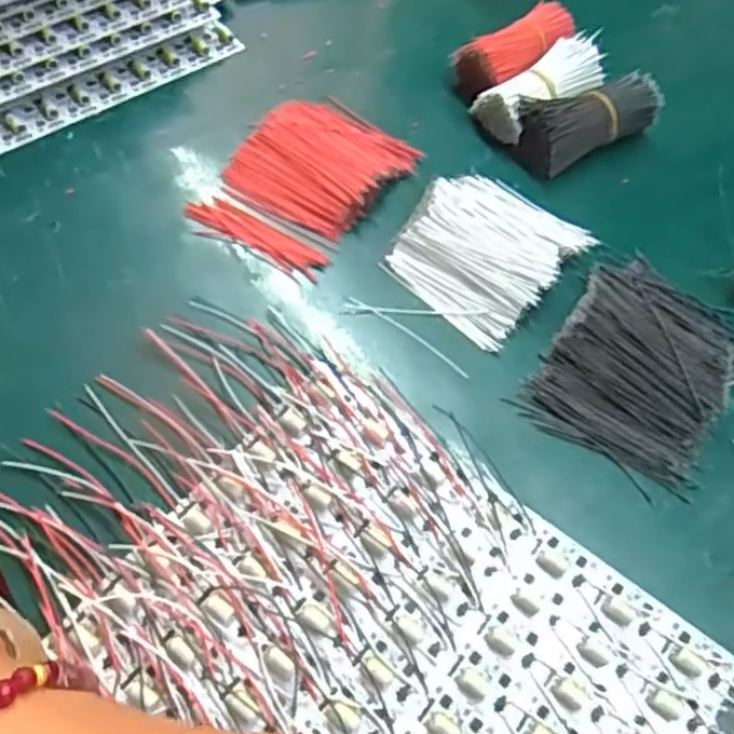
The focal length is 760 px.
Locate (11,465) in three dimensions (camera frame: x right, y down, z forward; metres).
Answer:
(-0.170, 0.047, 0.364)

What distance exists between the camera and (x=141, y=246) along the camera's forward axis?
0.44 meters

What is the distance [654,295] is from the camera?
0.44 meters

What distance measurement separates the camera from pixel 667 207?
50.3cm

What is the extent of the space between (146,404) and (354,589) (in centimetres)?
14.0

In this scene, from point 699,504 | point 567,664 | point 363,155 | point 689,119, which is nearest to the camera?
point 567,664

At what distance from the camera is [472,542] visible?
1.189ft

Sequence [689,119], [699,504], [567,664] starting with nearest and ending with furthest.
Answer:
1. [567,664]
2. [699,504]
3. [689,119]

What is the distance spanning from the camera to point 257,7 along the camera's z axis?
568 millimetres

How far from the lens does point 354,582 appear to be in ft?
1.14

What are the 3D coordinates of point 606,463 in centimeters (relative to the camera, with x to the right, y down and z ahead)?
(12.3, 5.0, 39.1)

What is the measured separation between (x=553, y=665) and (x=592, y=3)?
48.9 centimetres

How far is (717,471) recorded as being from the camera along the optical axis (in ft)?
1.28

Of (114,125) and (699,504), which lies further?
(114,125)

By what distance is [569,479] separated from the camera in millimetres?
386

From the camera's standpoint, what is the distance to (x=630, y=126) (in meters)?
0.50

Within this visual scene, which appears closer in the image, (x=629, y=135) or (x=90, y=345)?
(x=90, y=345)

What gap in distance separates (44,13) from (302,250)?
232 millimetres

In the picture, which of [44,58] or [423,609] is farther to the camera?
[44,58]

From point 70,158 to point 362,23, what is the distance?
242mm

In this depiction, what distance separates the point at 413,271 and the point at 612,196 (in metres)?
0.15

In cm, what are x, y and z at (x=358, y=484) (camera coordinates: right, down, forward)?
(-0.4, 5.7, 37.2)

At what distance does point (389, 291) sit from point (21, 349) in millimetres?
202
